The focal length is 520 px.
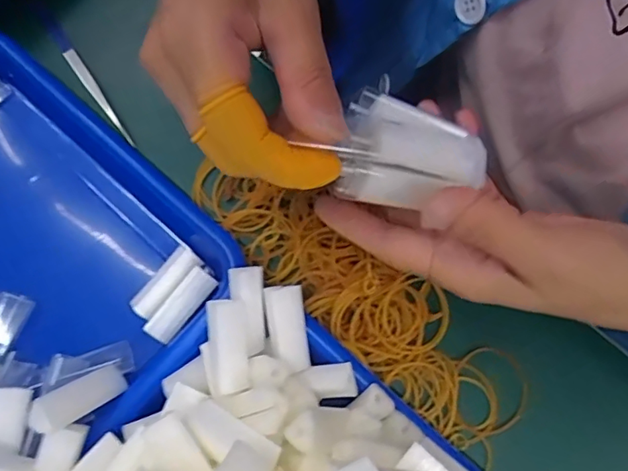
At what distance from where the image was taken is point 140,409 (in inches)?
10.81

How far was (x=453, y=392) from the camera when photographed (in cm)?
30.1

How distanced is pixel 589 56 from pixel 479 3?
65 millimetres

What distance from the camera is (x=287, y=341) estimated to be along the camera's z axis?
0.281 meters

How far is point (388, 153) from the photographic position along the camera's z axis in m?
0.221

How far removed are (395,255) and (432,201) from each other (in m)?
0.042

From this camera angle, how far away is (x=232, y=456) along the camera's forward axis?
21.1cm

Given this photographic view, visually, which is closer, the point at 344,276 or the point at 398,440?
the point at 398,440

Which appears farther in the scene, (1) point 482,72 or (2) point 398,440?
(1) point 482,72

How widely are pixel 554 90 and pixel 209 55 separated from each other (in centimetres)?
19.7

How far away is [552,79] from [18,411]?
0.332 meters

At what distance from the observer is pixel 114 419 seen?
269 mm

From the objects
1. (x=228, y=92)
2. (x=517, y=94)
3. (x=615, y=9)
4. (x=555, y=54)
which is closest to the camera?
(x=228, y=92)

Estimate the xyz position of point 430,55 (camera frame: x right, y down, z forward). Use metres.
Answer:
(0.076, -0.117, 0.338)

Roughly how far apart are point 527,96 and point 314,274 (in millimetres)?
160

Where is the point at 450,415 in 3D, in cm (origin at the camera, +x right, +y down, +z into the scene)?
(7.8, 10.4, 29.9)

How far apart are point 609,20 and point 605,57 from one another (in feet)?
0.056

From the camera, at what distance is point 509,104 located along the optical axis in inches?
12.48

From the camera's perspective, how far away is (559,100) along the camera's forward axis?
0.283 meters

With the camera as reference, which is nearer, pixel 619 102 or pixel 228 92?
pixel 228 92

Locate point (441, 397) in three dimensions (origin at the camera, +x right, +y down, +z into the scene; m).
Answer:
(0.073, 0.093, 0.300)

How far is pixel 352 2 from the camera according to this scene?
43.5 centimetres

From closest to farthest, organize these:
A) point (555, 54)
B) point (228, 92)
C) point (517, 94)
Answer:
point (228, 92)
point (555, 54)
point (517, 94)
